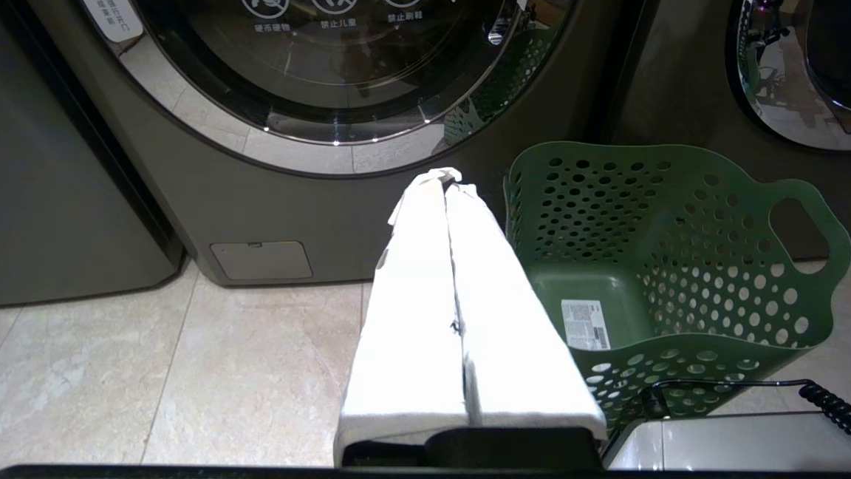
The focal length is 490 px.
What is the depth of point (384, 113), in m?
0.64
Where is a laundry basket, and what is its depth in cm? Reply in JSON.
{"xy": [664, 271], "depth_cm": 78.1}
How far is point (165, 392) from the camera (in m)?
0.80
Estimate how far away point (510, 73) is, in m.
0.60
